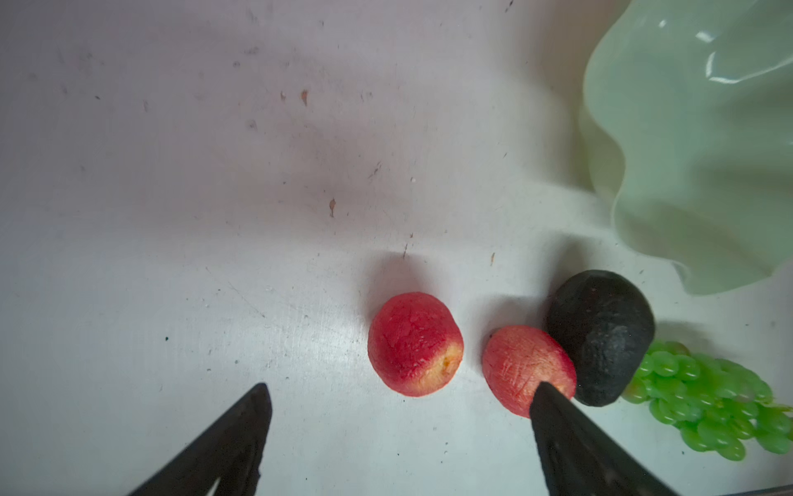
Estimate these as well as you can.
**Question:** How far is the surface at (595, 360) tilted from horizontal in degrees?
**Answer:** 47

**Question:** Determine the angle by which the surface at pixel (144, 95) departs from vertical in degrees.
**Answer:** 90

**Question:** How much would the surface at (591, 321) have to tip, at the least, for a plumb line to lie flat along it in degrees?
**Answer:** 41

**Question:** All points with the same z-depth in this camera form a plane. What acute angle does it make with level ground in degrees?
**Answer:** 15

